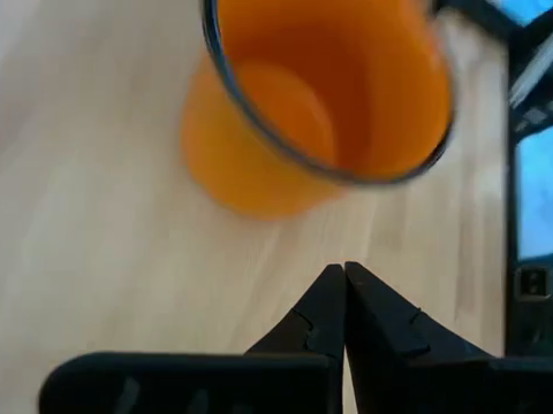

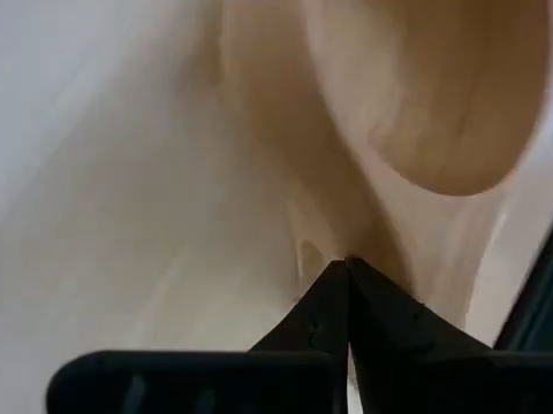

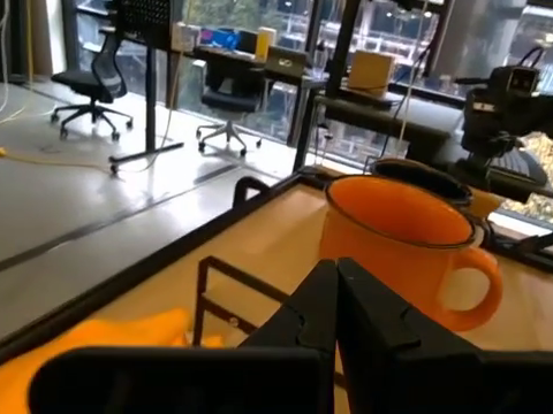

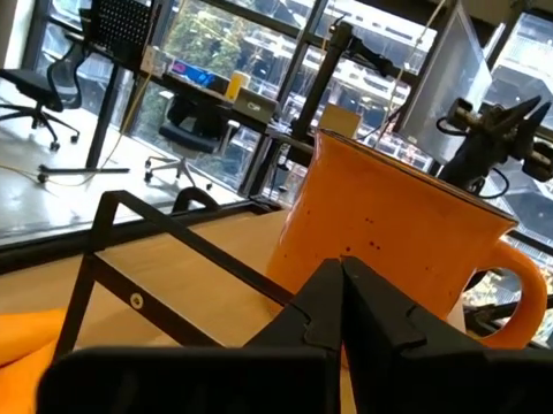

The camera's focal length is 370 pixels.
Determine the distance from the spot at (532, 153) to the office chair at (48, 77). 128.6 in.
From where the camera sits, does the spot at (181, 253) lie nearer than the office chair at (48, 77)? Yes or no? Yes.
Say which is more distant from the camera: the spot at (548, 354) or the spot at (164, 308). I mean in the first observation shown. The spot at (548, 354).
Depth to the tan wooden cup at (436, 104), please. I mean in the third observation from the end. 5.9 in.
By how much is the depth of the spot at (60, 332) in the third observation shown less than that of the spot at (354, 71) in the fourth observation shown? 109.3 in.
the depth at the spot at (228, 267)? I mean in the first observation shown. 7.8 in.
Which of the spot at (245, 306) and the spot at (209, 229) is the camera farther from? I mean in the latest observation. The spot at (209, 229).
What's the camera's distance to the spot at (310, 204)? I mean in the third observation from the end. 5.3 in.
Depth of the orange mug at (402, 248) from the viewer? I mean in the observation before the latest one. 9.0 in.
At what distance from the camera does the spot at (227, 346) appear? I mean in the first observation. 7.4 in.
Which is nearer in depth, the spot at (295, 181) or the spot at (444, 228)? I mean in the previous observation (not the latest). The spot at (444, 228).
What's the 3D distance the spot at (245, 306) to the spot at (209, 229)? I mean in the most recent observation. 18.1 in.
